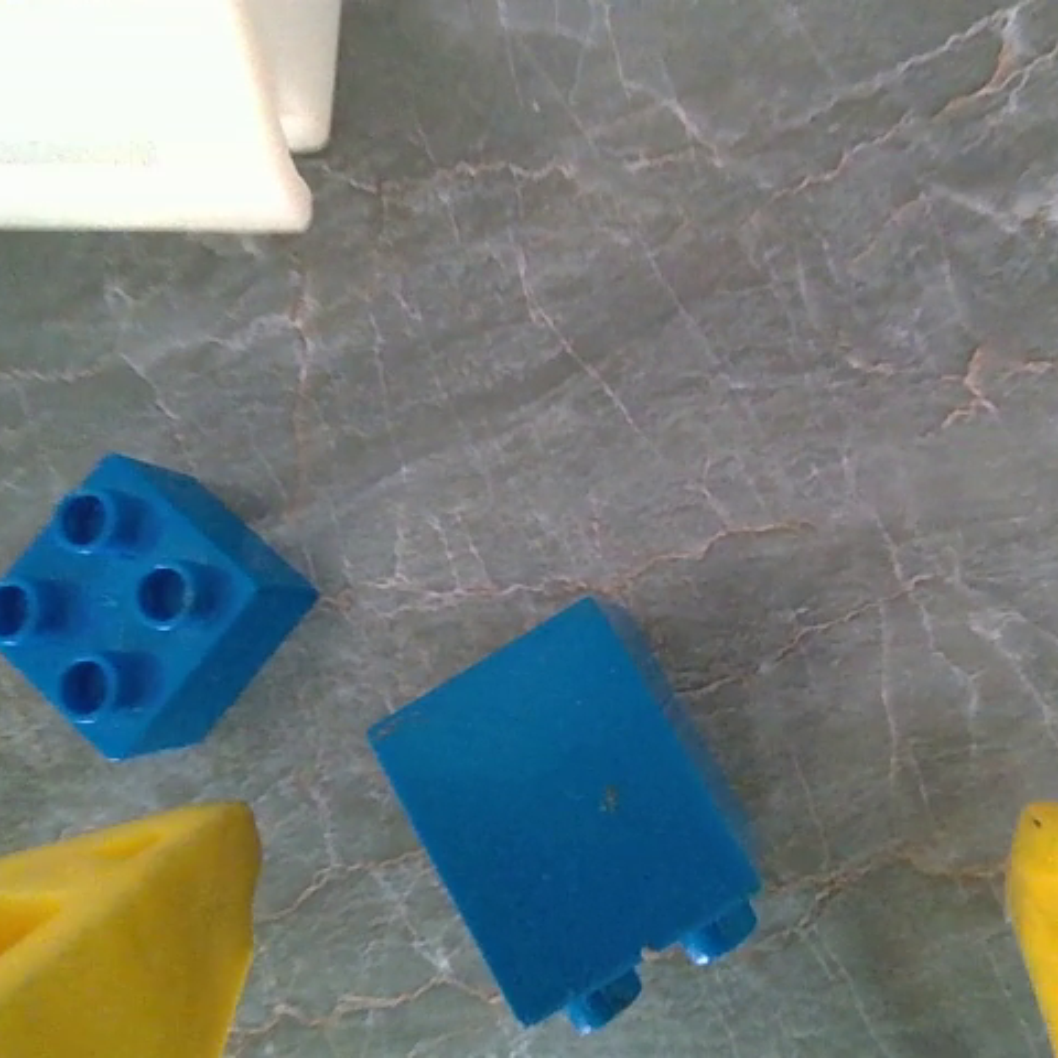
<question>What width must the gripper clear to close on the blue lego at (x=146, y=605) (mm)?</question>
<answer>35</answer>
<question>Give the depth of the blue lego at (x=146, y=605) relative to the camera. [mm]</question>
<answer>114</answer>
